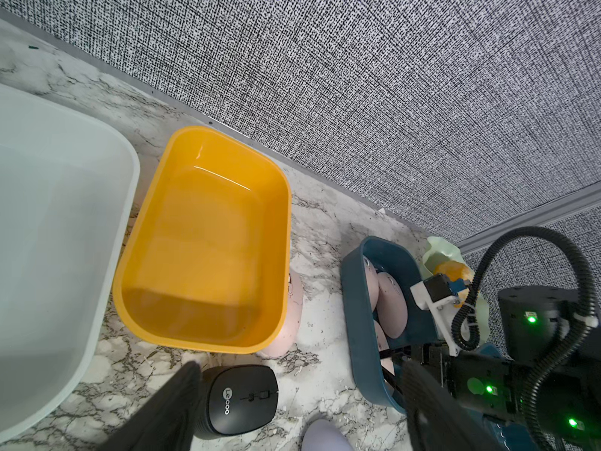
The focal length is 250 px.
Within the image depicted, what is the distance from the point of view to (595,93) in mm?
427

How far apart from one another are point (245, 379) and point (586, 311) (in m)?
0.296

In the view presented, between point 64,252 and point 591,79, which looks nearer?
point 64,252

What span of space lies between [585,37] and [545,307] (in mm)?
398

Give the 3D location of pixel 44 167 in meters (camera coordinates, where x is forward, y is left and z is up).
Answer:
(0.252, 0.261, 0.055)

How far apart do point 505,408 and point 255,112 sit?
1.586 feet

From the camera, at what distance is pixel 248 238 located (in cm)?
35.6

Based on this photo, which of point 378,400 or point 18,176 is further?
point 378,400

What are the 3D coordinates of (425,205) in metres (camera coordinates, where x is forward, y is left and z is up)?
(0.654, -0.320, 0.048)

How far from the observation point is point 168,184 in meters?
0.313

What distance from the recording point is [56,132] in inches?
9.56

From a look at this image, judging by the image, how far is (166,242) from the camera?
0.290m

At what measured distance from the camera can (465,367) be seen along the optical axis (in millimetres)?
266

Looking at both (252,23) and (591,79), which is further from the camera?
(591,79)

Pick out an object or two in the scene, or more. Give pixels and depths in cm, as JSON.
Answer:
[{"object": "white box", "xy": [26, 234], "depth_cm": 22.4}]

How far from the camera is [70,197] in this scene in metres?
0.254

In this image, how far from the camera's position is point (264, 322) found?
28.5 cm

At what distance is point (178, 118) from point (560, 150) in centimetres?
72.3
